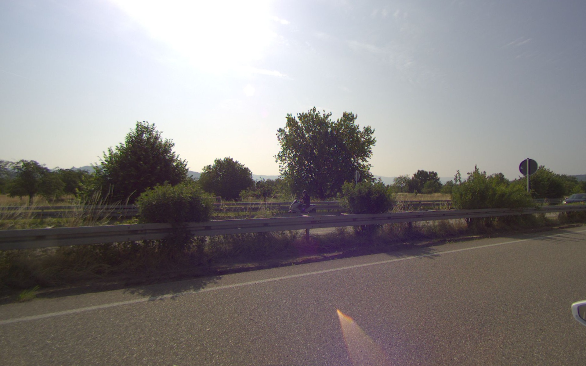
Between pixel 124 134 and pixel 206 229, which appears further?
pixel 124 134

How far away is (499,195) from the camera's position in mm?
11709

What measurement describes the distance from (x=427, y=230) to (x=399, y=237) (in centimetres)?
159

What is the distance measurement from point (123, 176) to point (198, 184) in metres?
12.5

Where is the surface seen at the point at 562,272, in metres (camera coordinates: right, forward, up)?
(4.77, 5.36, -1.49)

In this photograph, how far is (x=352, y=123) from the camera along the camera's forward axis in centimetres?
3301

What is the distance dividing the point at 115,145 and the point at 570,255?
1931 centimetres

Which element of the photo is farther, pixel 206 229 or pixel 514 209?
pixel 514 209

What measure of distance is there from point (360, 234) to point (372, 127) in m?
25.6

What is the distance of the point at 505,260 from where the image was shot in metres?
6.26

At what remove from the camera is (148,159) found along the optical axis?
55.0 ft

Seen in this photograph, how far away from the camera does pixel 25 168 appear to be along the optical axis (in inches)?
1948

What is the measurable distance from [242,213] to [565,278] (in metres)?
6.29

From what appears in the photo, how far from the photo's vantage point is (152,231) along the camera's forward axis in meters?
5.61

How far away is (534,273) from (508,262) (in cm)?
75

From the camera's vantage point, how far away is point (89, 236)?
5.13 meters

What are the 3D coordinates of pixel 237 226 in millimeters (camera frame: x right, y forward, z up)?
(-1250, 6494, -860)

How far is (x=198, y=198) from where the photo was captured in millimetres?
6184

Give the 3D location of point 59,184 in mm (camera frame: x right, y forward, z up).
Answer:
(-42158, 53861, 119)

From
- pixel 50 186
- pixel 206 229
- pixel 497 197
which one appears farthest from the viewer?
pixel 50 186

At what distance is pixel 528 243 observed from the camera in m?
8.18

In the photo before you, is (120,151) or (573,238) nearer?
(573,238)

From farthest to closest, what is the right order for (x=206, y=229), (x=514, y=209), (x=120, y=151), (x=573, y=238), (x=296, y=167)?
(x=296, y=167) > (x=120, y=151) > (x=514, y=209) > (x=573, y=238) > (x=206, y=229)
